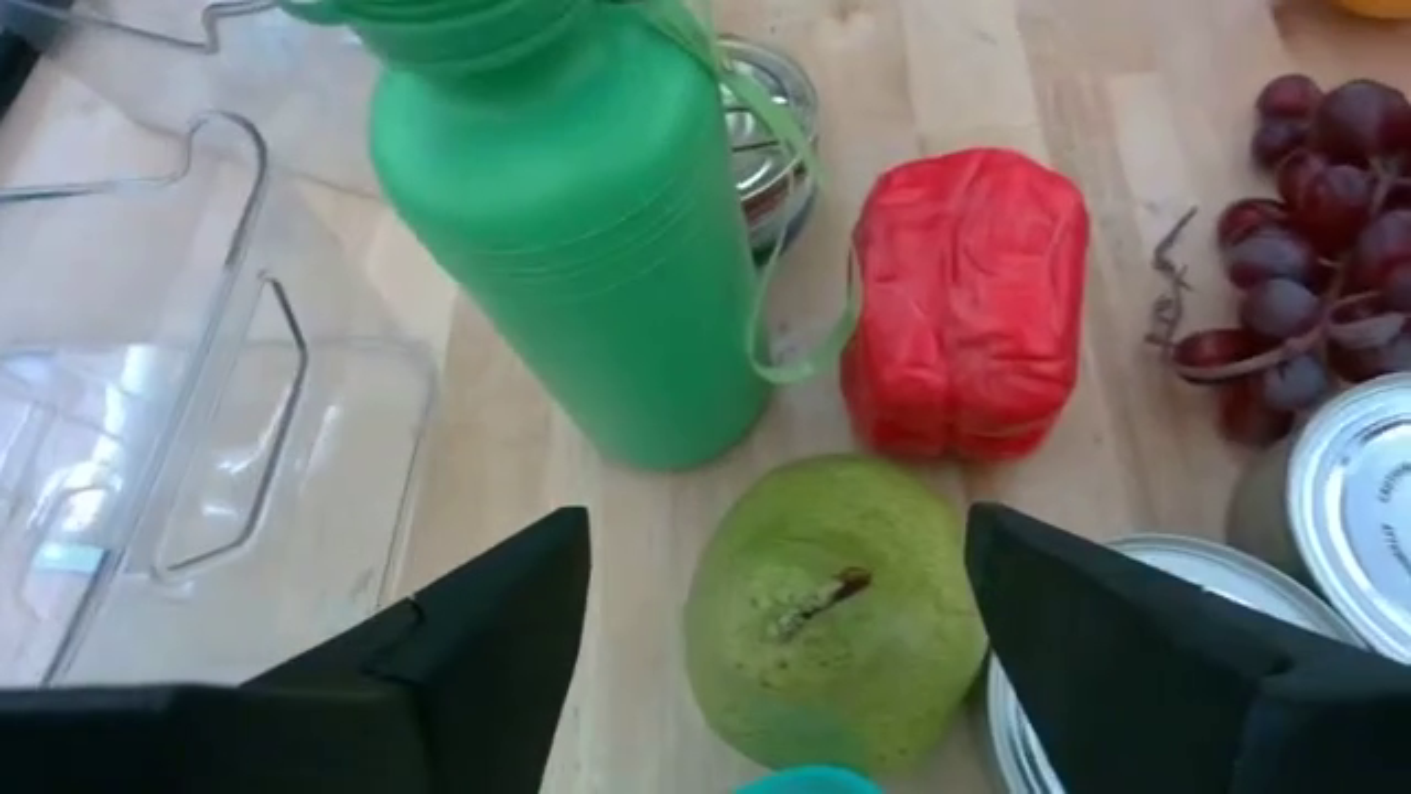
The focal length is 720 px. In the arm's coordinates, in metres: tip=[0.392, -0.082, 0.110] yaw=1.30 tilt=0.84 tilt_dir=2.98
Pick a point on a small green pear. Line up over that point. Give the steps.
Small green pear: pixel (834, 631)
Spot straight below the gripper: (793, 651)
Gap right in the picture ≈ 0.009 m
Gap up in the picture ≈ -0.007 m, ignoring height (the point only appears above the landing spot because of the viewpoint)
Picture right, in the arm's axes = (cos(yaw), sin(yaw)) = (cos(1.30), sin(1.30)) = (0.267, 0.964)
Picture up, in the arm's axes = (-sin(yaw), cos(yaw)) = (-0.964, 0.267)
Move = gap right × picture right + gap up × picture up = 0.009 × (0.267, 0.964) + (-0.007) × (-0.964, 0.267) = (0.009, 0.007) m
New position = tip + move = (0.392, -0.082) + (0.009, 0.007) = (0.401, -0.075) m
Distance to move = √(0.009² + 0.007²) = 0.011 m
Lined up before moving (within 0.02 m)? 0.011 < 0.02, so yes
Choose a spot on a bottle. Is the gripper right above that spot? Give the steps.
Bottle: pixel (552, 146)
Spot straight below the gripper: (793, 651)
Gap right in the picture ≈ -0.035 m
Gap up in the picture ≈ 0.063 m
Picture right, in the arm's axes = (cos(yaw), sin(yaw)) = (cos(1.30), sin(1.30)) = (0.267, 0.964)
Picture up, in the arm's axes = (-sin(yaw), cos(yaw)) = (-0.964, 0.267)
Move = gap right × picture right + gap up × picture up = -0.035 × (0.267, 0.964) + 0.063 × (-0.964, 0.267) = (-0.070, -0.017) m
New position = tip + move = (0.392, -0.082) + (-0.070, -0.017) = (0.322, -0.099) m
Distance to move = √((-0.070)² + (-0.017)²) = 0.072 m
Lined up (within 0.02 m)? 0.072 ≥ 0.02, so no
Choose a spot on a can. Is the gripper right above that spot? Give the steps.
Can: pixel (1207, 563)
Spot straight below the gripper: (793, 651)
Gap right in the picture ≈ 0.101 m
Gap up in the picture ≈ 0.013 m
Picture right, in the arm's axes = (cos(yaw), sin(yaw)) = (cos(1.30), sin(1.30)) = (0.267, 0.964)
Picture up, in the arm's axes = (-sin(yaw), cos(yaw)) = (-0.964, 0.267)
Move = gap right × picture right + gap up × picture up = 0.101 × (0.267, 0.964) + 0.013 × (-0.964, 0.267) = (0.014, 0.101) m
New position = tip + move = (0.392, -0.082) + (0.014, 0.101) = (0.406, 0.019) m
Distance to move = √(0.014² + 0.101²) = 0.102 m
Lined up (within 0.02 m)? 0.102 ≥ 0.02, so no
